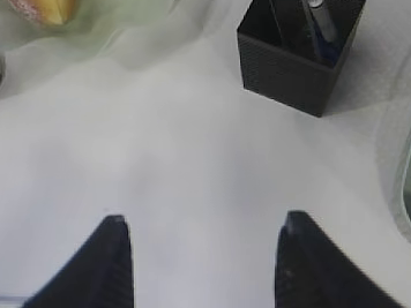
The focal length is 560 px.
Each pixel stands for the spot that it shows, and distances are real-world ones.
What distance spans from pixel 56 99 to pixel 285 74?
0.214 metres

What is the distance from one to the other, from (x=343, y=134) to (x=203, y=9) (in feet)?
0.553

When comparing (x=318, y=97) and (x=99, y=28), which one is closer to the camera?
(x=318, y=97)

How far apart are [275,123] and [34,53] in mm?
232

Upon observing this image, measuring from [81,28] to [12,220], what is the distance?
18.2 cm

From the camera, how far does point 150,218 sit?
1.535 feet

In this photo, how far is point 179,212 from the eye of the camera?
466 millimetres

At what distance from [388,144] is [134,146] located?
21.0cm

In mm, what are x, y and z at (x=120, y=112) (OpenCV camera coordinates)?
(-74, -36, 495)

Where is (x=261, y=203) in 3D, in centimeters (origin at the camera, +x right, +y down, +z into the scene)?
(4.5, 4.0, 46.0)

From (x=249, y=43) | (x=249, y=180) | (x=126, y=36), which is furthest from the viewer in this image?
(x=126, y=36)

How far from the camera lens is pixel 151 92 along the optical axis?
0.495m

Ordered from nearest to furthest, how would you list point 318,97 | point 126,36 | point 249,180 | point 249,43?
point 249,43 < point 318,97 < point 249,180 < point 126,36

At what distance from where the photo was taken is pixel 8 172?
0.495 metres

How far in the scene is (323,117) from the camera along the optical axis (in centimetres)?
47.1

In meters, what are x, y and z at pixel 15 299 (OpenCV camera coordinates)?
(-0.151, 0.115, 0.465)

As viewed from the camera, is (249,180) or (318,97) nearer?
(318,97)

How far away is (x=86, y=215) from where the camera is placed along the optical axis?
0.476 meters

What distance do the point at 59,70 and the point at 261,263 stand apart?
24.7 cm

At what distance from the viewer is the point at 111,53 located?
0.510 meters

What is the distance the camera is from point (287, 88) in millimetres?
437

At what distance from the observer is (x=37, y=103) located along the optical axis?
507mm

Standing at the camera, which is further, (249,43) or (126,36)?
(126,36)
